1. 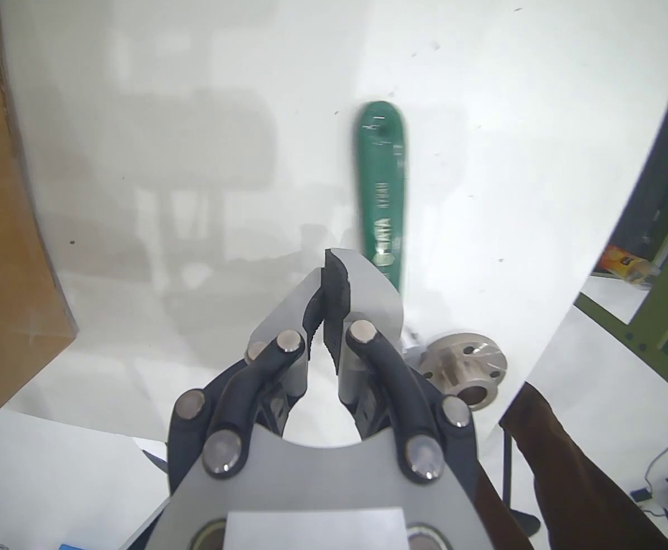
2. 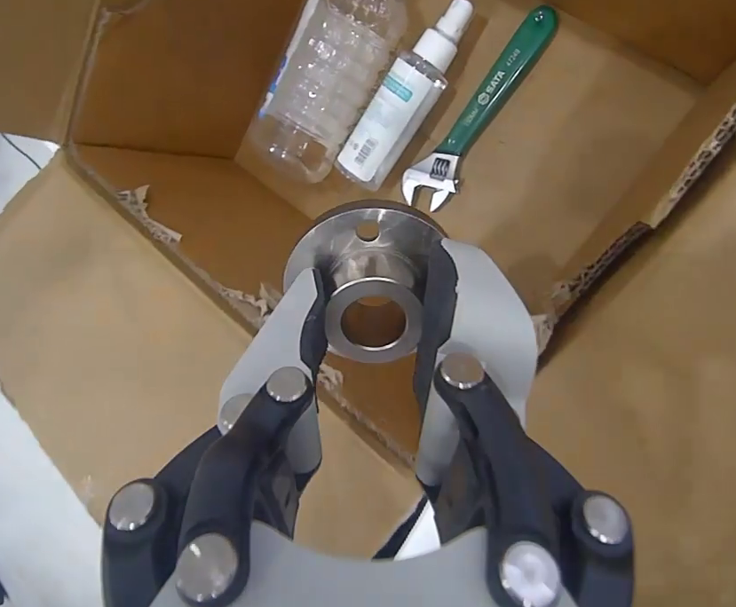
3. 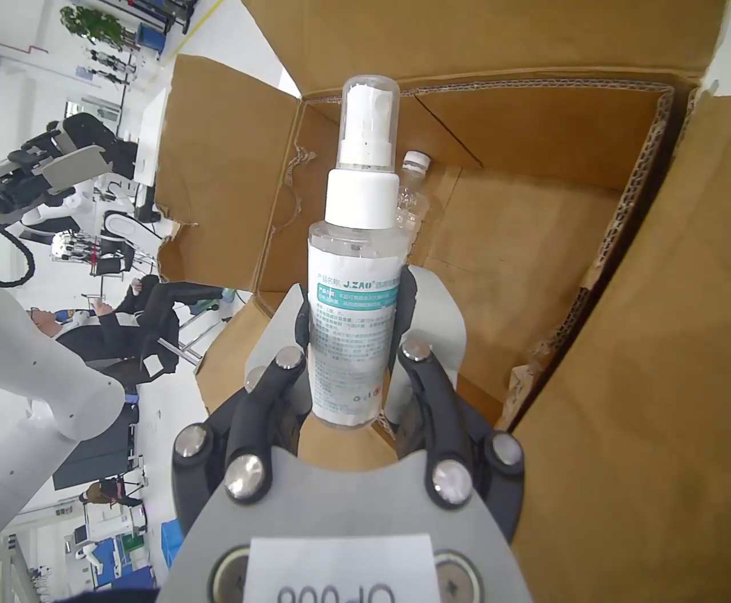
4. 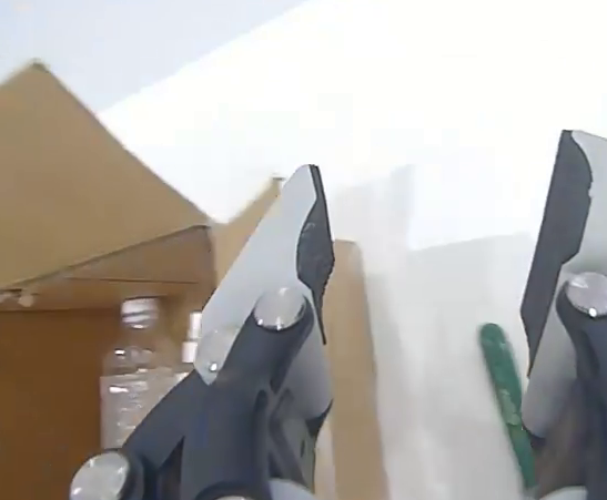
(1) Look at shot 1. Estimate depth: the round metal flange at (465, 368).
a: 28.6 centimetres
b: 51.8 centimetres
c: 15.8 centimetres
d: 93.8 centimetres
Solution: c
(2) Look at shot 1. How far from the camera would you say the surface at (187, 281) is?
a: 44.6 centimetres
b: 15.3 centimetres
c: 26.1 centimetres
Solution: b
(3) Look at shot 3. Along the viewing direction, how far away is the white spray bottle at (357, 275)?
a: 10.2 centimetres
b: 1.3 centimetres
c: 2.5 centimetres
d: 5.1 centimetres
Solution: a
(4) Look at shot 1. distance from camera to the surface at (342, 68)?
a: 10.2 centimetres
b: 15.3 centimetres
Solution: a
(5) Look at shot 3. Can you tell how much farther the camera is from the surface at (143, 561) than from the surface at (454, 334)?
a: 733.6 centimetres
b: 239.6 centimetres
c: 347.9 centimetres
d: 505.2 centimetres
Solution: c
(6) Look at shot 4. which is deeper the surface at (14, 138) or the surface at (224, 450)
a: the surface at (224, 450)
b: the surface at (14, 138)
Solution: b
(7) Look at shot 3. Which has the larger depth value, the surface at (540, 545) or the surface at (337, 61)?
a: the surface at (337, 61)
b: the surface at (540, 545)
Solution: a
